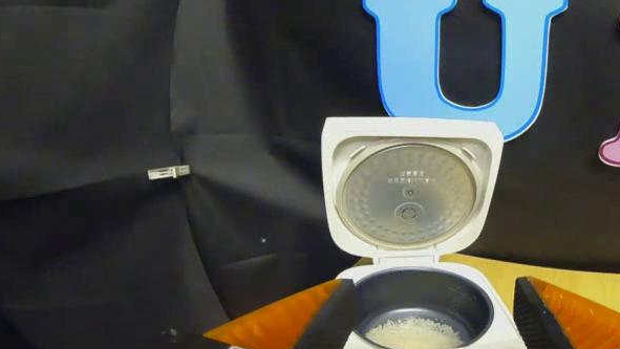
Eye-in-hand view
Figure out whether the point at (441,146) or the point at (308,117) is nearer the camera. Tell me briefly. The point at (441,146), by the look of it.
Quick one: depth of the point at (399,38)? In centimetres, please. Tell me briefly. Roughly 49.9 centimeters from the viewpoint.
Depth to the point at (213,149), please. In centimetres, please. Tell me briefly. Roughly 81.0 centimeters.
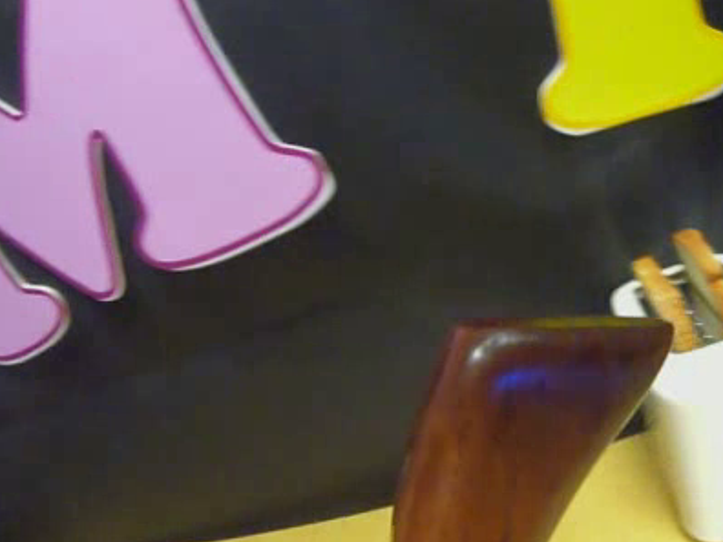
Figure out whether the wooden spoon seen at (493,488) or the point at (240,338) is nearer the camera. Tell me briefly. The wooden spoon seen at (493,488), by the look of it.
Quick one: depth of the point at (183,148)? In centimetres, please. Tell me briefly. Roughly 40.6 centimeters from the viewpoint.
Depth to the point at (41,431), please. In centimetres, please. Tell me briefly. Roughly 53.0 centimeters.
